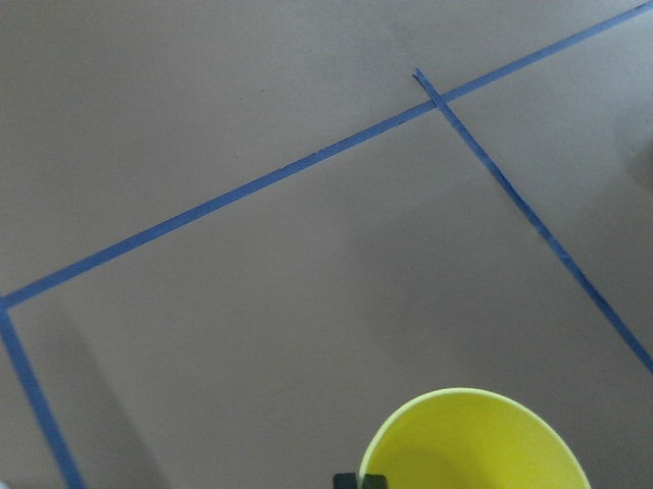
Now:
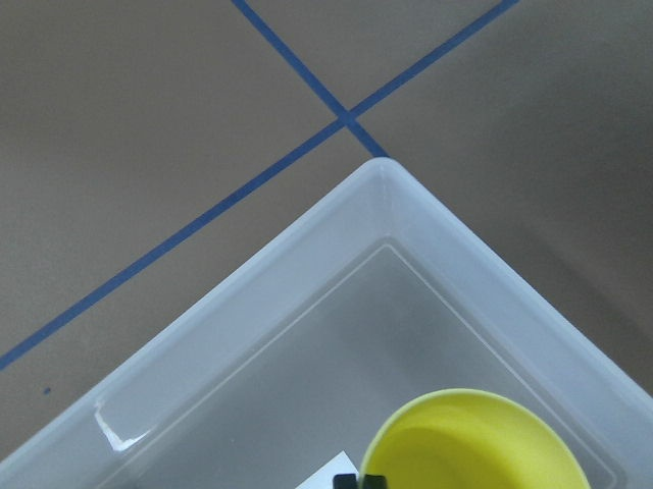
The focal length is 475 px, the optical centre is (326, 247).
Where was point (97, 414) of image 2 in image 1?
out of view
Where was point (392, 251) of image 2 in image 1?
out of view
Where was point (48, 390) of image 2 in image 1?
out of view
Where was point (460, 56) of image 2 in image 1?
[152, 258]
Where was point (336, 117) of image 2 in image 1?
out of view
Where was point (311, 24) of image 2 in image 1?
out of view
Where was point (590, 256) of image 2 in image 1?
out of view
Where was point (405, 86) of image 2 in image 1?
[79, 281]
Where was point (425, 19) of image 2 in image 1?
[130, 203]
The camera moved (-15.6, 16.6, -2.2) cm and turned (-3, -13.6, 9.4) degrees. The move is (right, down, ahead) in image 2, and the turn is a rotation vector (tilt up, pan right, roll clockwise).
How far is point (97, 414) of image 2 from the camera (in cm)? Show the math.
In image 1: out of view, so can't triangulate
Estimated depth ~ 26.4 cm
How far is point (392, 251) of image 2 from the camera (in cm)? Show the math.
In image 1: out of view, so can't triangulate
Estimated depth ~ 35.7 cm
